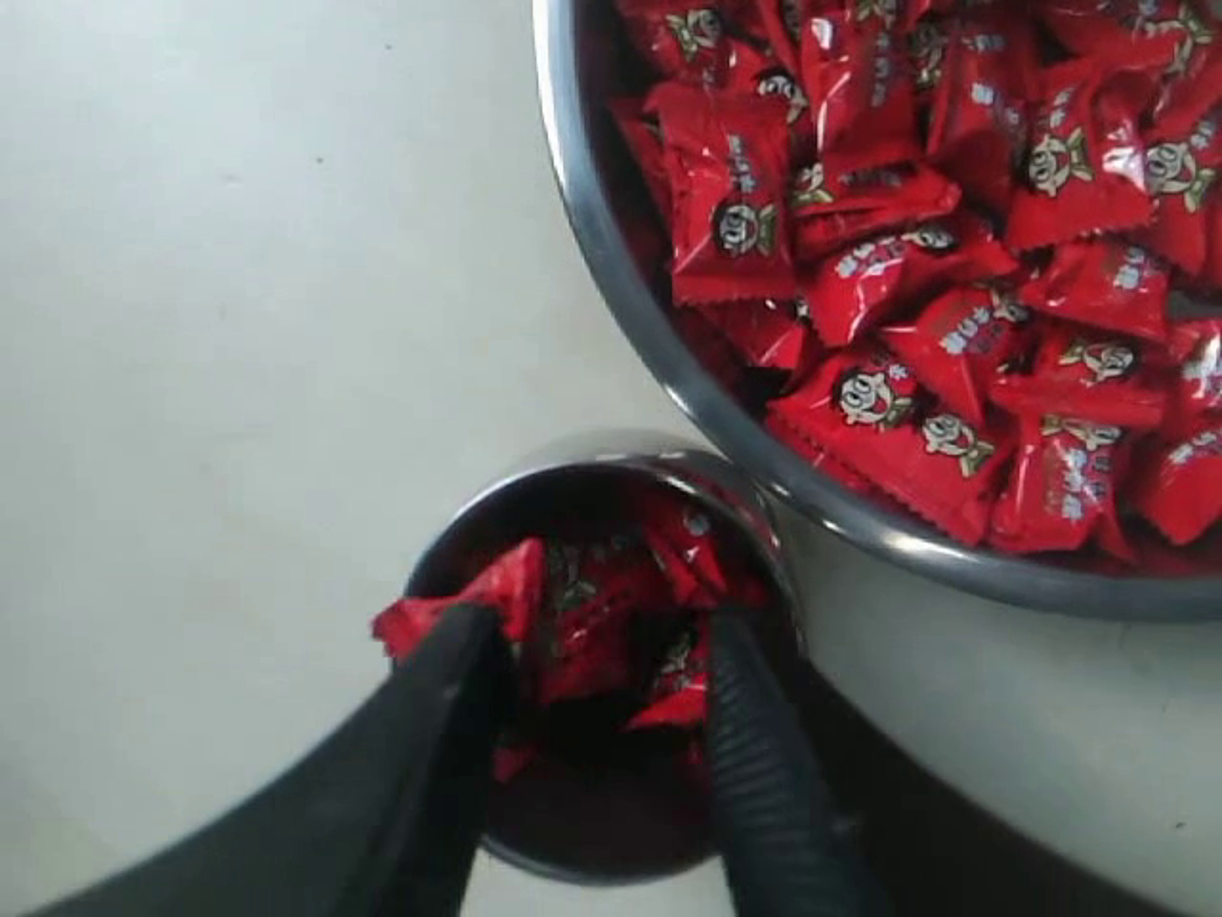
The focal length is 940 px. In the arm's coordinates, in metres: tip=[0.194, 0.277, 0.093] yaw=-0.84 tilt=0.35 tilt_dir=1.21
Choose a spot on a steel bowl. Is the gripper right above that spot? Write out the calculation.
Steel bowl: at (631, 325)
Where the gripper would land: (652, 569)
Offset right in the image: about -0.006 m
Offset up in the image: about 0.047 m
Image right, in the arm's axes = (cos(yaw), sin(yaw)) = (cos(-0.84), sin(-0.84)) = (0.667, -0.745)
Image up, in the arm's axes = (-sin(yaw), cos(yaw)) = (0.745, 0.667)
Move = offset right * image right + offset up * image up = -0.006 * (0.667, -0.745) + 0.047 * (0.745, 0.667) = (0.031, 0.036) m
Target = tip + move = (0.194, 0.277) + (0.031, 0.036) = (0.225, 0.313) m
Length of the move = sqrt(0.031^2 + 0.036^2) = 0.048 m
Lined up (within 0.02 m)? 0.048 >= 0.02, so no
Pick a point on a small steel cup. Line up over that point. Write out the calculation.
Small steel cup: at (564, 465)
Where the gripper would land: (652, 569)
Offset right in the image: about -0.010 m
Offset up in the image: about 0.023 m
Image right, in the arm's axes = (cos(yaw), sin(yaw)) = (cos(-0.84), sin(-0.84)) = (0.667, -0.745)
Image up, in the arm's axes = (-sin(yaw), cos(yaw)) = (0.745, 0.667)
Move = offset right * image right + offset up * image up = -0.010 * (0.667, -0.745) + 0.023 * (0.745, 0.667) = (0.010, 0.023) m
Target = tip + move = (0.194, 0.277) + (0.010, 0.023) = (0.204, 0.300) m
Length of the move = sqrt(0.010^2 + 0.023^2) = 0.025 m
Already lined up (within 0.02 m)? 0.025 >= 0.02, so no
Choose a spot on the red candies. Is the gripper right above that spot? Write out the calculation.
Red candies: at (917, 230)
Where the gripper would land: (652, 569)
Offset right in the image: about 0.051 m
Offset up in the image: about 0.069 m
Image right, in the arm's axes = (cos(yaw), sin(yaw)) = (cos(-0.84), sin(-0.84)) = (0.667, -0.745)
Image up, in the arm's axes = (-sin(yaw), cos(yaw)) = (0.745, 0.667)
Move = offset right * image right + offset up * image up = 0.051 * (0.667, -0.745) + 0.069 * (0.745, 0.667) = (0.085, 0.008) m
Target = tip + move = (0.194, 0.277) + (0.085, 0.008) = (0.279, 0.285) m
Length of the move = sqrt(0.085^2 + 0.008^2) = 0.085 m
Lined up (within 0.02 m)? 0.085 >= 0.02, so no
